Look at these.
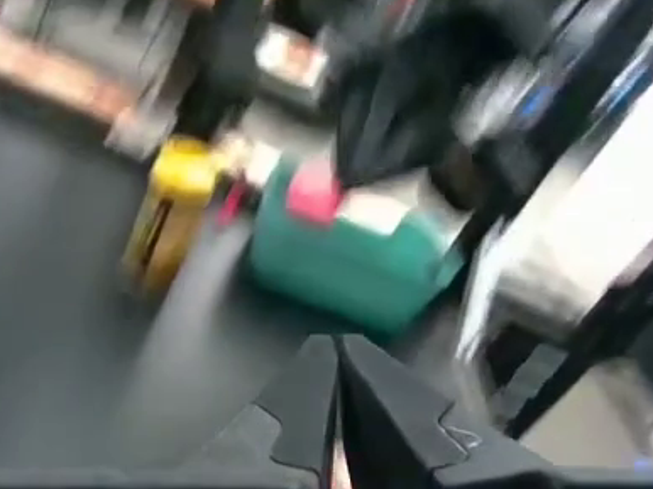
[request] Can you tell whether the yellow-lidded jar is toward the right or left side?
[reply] left
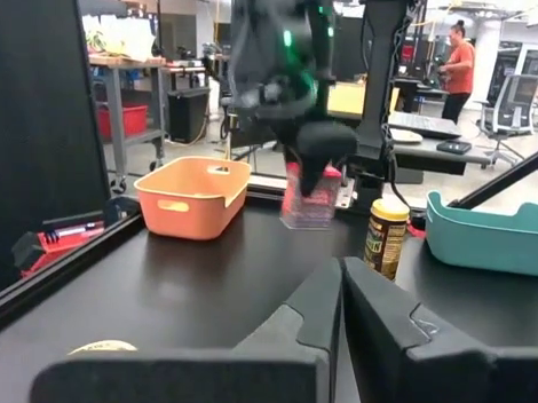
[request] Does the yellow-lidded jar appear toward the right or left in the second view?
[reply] right
